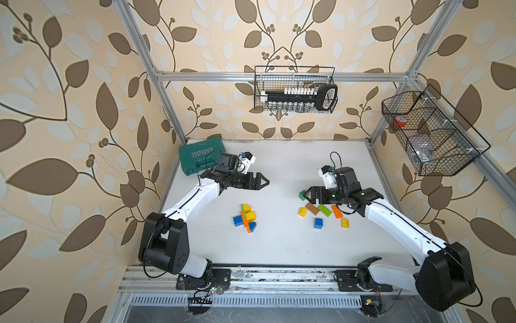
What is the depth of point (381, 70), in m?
0.93
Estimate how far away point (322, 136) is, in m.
1.25
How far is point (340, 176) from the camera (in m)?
0.66
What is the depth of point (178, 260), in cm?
44.0
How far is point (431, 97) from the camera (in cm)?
81.0
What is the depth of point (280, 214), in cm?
92.3
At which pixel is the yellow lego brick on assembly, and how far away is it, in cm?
(251, 216), 89.6 cm
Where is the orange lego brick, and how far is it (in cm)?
(246, 223), 87.4 cm
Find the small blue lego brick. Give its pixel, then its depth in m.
(238, 220), 0.882 m
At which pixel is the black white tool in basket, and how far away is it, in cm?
(325, 97), 84.8 cm
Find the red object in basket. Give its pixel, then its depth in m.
(400, 120), 0.887 m
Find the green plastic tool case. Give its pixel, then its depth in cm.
(196, 157), 108.9 cm
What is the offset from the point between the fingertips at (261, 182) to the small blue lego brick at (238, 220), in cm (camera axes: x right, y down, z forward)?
-10.5, 17.5, 4.3
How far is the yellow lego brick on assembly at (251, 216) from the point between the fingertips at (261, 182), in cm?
17.7
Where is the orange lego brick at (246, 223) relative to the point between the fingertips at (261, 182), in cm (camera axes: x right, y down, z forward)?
-6.8, 18.2, 3.6
